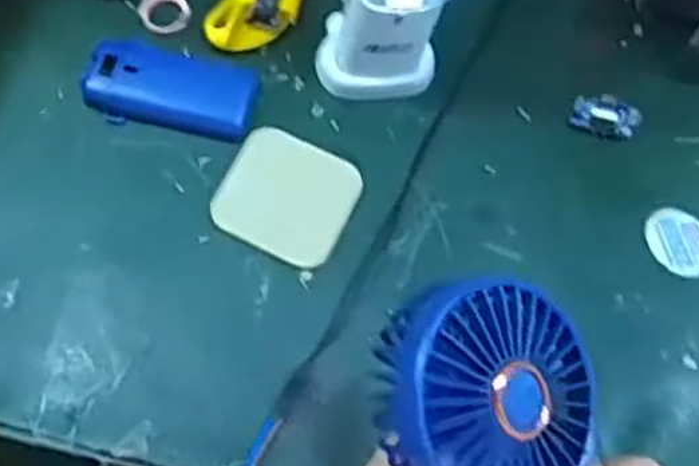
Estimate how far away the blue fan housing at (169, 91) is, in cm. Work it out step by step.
Opposite edges: (85, 70), (254, 107)
Physical span ≈ 9.6 cm
Span in the image = √((254 - 85)² + (107 - 70)²) = 173 px
Focal length ≈ 830 px
Depth = focal length · physical span / span in the image = 830 · 9.6 / 173 = 46.1 cm
